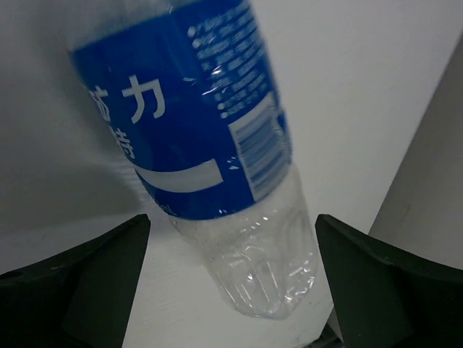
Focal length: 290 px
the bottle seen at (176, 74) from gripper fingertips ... 0.091 meters.
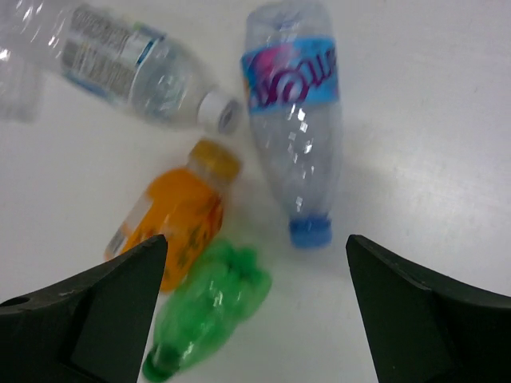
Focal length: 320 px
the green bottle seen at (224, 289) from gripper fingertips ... 0.091 meters.
